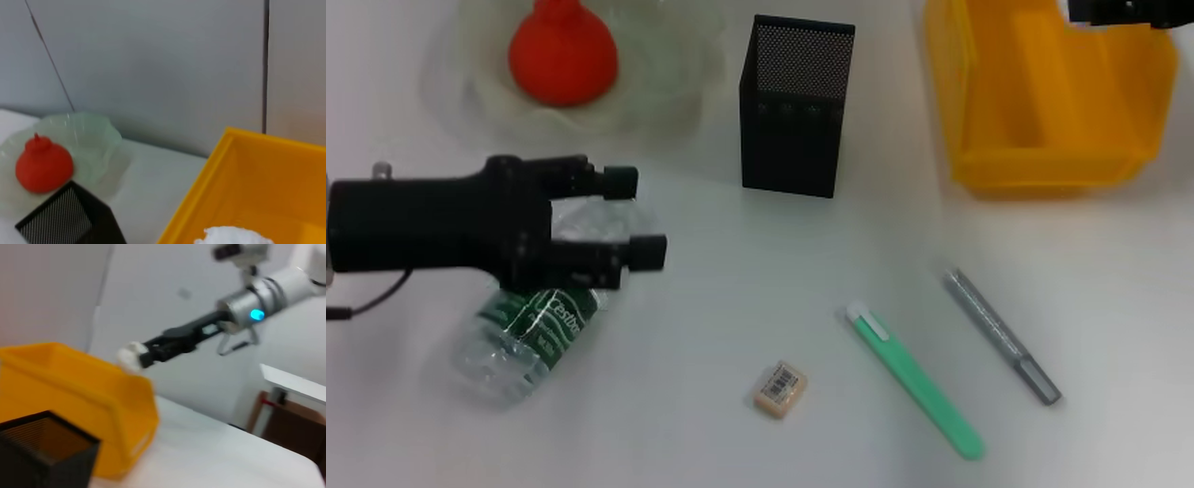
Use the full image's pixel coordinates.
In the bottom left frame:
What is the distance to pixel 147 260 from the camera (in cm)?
80.8

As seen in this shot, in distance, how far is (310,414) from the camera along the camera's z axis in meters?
2.551

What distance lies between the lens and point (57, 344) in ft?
1.846

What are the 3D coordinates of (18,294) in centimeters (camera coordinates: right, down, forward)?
(-24.3, -12.0, 57.2)

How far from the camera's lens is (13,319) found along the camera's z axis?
585mm

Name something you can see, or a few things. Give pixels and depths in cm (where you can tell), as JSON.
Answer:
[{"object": "trash can", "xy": [79, 397], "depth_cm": 42.5}, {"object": "paper ball", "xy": [128, 354]}, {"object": "pen holder", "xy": [34, 459], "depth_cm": 27.3}]

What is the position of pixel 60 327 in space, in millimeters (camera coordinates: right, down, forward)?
(-224, -85, 743)

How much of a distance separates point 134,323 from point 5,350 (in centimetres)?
42.3

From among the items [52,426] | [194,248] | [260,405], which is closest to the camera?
[52,426]

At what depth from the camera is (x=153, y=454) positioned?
0.560 metres

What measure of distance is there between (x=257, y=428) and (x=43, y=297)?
6.172 feet

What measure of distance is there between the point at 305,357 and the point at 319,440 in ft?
2.140

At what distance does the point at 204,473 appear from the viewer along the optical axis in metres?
0.555

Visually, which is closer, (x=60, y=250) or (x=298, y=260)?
(x=60, y=250)

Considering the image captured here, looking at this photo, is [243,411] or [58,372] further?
[243,411]

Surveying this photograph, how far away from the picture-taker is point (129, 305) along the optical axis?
2.757ft

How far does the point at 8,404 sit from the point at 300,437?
92.53 inches

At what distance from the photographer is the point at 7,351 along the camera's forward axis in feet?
1.523
